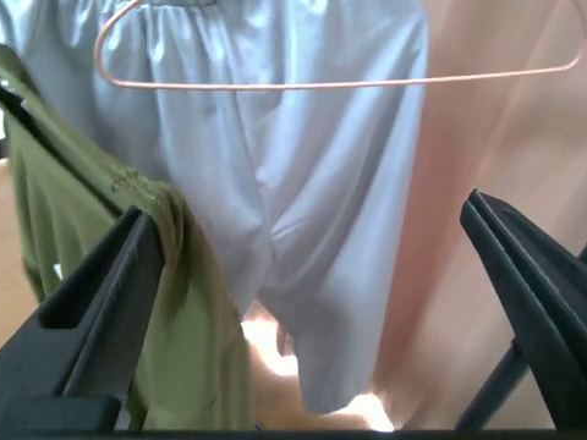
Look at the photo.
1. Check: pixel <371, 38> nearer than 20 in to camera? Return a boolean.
True
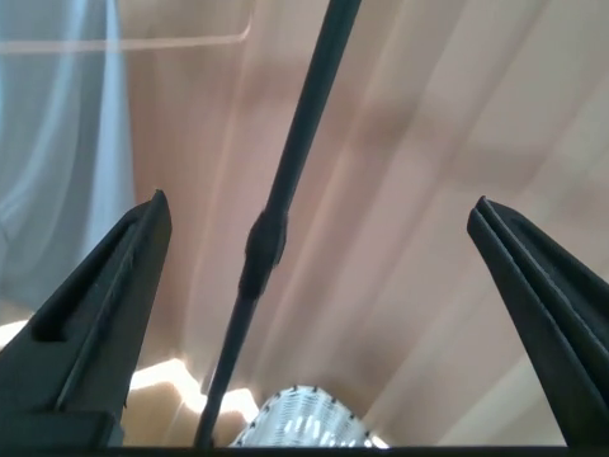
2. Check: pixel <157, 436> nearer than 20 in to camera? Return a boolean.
False
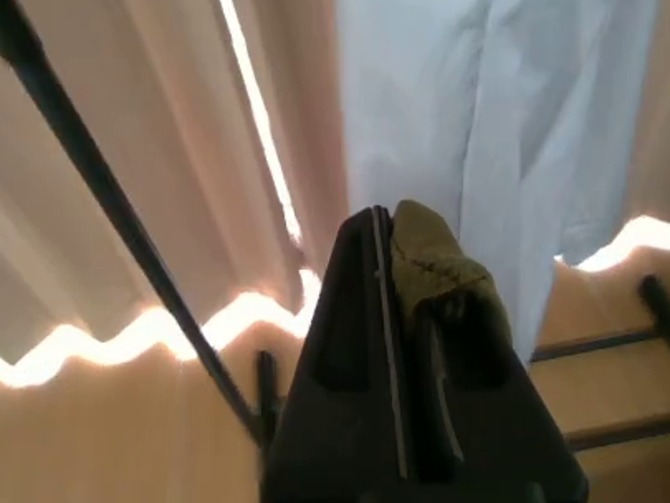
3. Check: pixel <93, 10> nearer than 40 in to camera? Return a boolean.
True
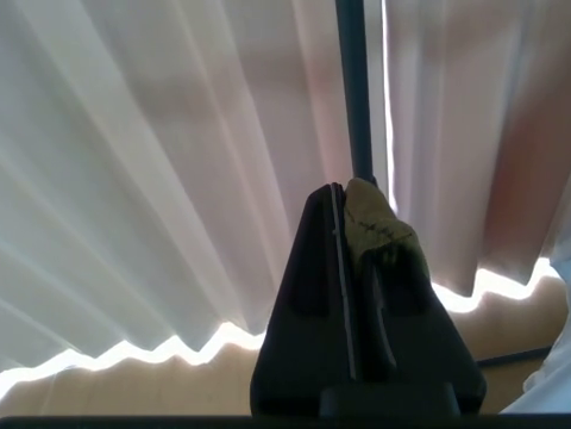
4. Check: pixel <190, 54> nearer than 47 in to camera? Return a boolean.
True
